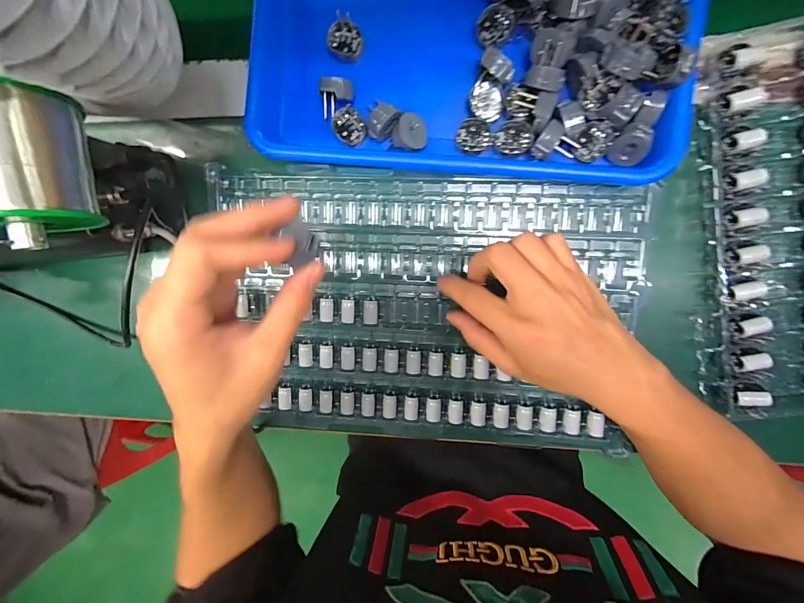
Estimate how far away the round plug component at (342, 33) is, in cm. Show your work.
Endpoints: (346, 13), (346, 62)
Real span ≈ 3.9 cm
Span in the image = 62 - 13 = 49 px
Focal length ≈ 340 px
Depth = focal length × real span / span in the image = 340 × 3.9 / 49 = 27.1 cm
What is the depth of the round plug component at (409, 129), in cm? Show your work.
Endpoints: (409, 112), (409, 150)
Real span ≈ 3.1 cm
Span in the image = 150 - 112 = 38 px
Depth = focal length × real span / span in the image = 340 × 3.1 / 38 = 27.7 cm
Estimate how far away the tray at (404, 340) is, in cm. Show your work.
Endpoints: (209, 191), (650, 219)
Real span ≈ 38.2 cm
Span in the image = √((650 - 209)² + (219 - 191)²) = 442 px
Depth = focal length × real span / span in the image = 340 × 38.2 / 442 = 29.4 cm
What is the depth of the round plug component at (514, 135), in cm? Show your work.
Endpoints: (494, 138), (535, 138)
Real span ≈ 3.2 cm
Span in the image = 535 - 494 = 41 px
Depth = focal length × real span / span in the image = 340 × 3.2 / 41 = 26.5 cm
